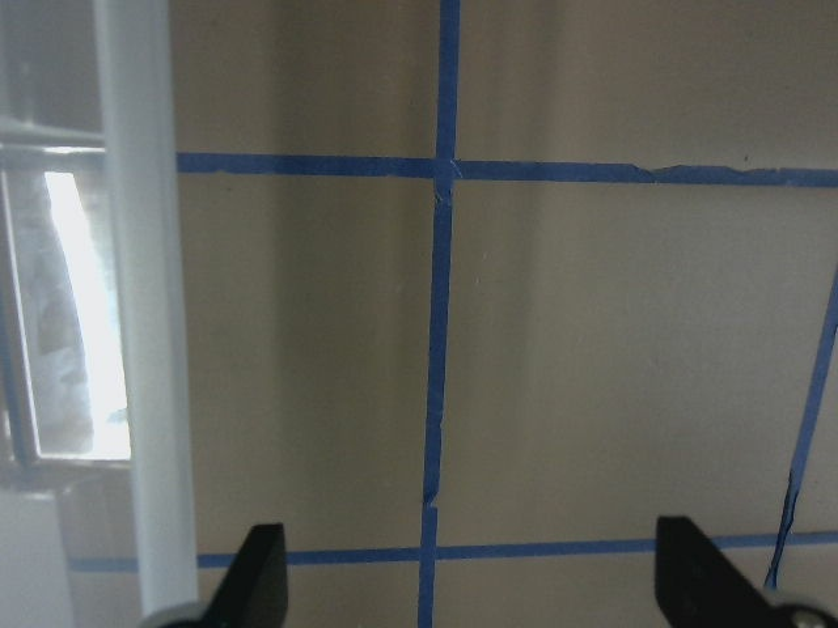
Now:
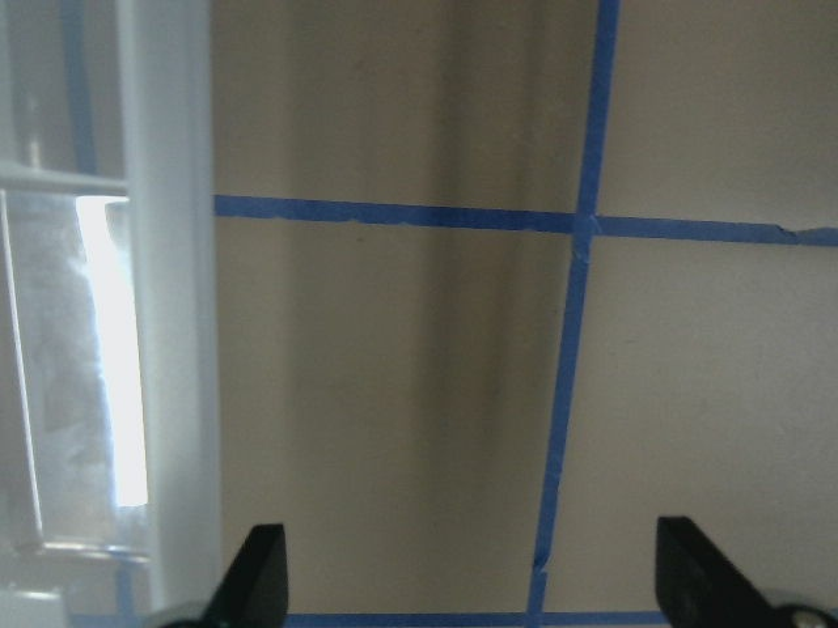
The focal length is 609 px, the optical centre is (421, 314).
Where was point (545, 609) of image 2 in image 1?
[439, 543]
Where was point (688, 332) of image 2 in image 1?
[554, 272]
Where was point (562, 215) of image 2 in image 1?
[422, 160]
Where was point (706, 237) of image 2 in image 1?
[564, 179]
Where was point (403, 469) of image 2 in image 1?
[291, 410]
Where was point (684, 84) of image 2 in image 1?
[529, 30]
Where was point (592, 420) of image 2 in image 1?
[469, 359]
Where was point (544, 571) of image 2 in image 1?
[434, 506]
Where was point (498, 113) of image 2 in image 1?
[351, 62]
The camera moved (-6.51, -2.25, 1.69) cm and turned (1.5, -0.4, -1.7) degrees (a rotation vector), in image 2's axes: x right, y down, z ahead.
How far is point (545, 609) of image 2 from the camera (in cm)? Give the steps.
Match in image 1: (439, 543)
Lens distortion: small
With the camera's turn undone = (439, 543) rotated by (-1.5, 0.4, 1.7) degrees = (436, 562)
Disparity in x = 436 − 545 = -109 px
Pixels from centre = 436 − 421 = 15 px
Depth = (focal length × move right − pixels from centre × move ahead) ÷ disparity = (609 × (-6.51) − 15 × 1.69) ÷ (-109) = (-3964.59 − 25.35) ÷ (-109) = -3989.94 ÷ (-109) = 36.6 cm
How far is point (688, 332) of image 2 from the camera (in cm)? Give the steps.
Match in image 1: (554, 272)
Lens distortion: small
With the camera's turn undone = (554, 272) rotated by (-1.5, 0.4, 1.7) degrees = (559, 292)
Disparity in x = 559 − 688 = -129 px
Pixels from centre = 559 − 421 = 138 px
Depth = (focal length × move right − pixels from centre × move ahead) ÷ disparity = (609 × (-6.51) − 138 × 1.69) ÷ (-129) = (-3964.59 − 233.22) ÷ (-129) = -4197.81 ÷ (-129) = 32.5 cm
